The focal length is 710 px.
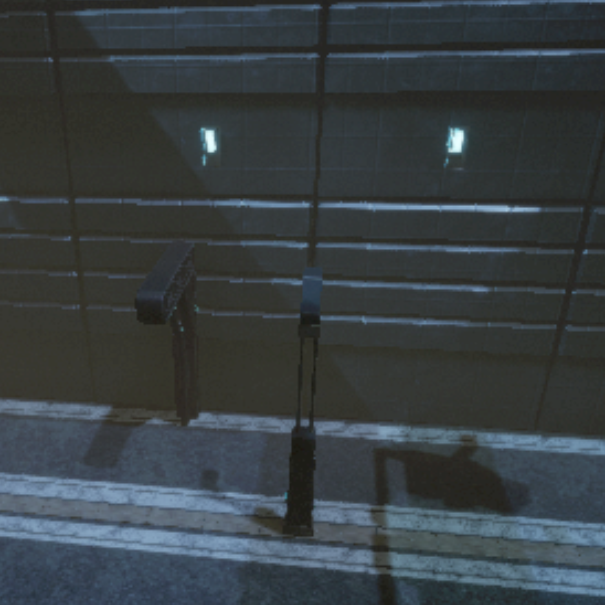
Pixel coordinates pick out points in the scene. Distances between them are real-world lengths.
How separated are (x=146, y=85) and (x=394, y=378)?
946 centimetres

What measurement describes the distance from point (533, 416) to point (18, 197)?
14.3m

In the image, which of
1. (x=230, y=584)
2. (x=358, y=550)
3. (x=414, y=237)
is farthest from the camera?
(x=414, y=237)

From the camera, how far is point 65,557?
13674 millimetres

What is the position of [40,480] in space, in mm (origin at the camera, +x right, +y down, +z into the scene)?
(-6378, 4339, 16073)

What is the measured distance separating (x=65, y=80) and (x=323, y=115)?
5.92 metres

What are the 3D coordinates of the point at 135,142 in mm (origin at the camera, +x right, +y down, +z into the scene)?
(-4037, -3708, 16922)

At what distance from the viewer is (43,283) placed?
712 inches

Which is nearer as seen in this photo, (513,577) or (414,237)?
(513,577)

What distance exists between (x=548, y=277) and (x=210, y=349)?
8378 millimetres

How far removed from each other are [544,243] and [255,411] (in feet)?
27.3

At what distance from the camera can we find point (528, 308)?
1788 centimetres

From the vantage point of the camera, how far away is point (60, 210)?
1735 cm

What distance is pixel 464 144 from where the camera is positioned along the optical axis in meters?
16.7

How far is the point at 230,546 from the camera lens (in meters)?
14.4

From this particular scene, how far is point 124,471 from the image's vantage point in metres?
16.6

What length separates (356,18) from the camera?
51.6 feet

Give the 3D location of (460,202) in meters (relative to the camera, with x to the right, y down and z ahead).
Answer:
(3.49, -2.18, 17.44)

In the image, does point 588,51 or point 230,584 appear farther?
point 588,51

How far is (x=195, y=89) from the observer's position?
1627 cm

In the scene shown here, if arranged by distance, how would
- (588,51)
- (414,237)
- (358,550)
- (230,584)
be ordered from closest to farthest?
(230,584) < (358,550) < (588,51) < (414,237)

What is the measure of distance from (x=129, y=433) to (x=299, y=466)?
609cm

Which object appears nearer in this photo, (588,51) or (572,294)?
(588,51)
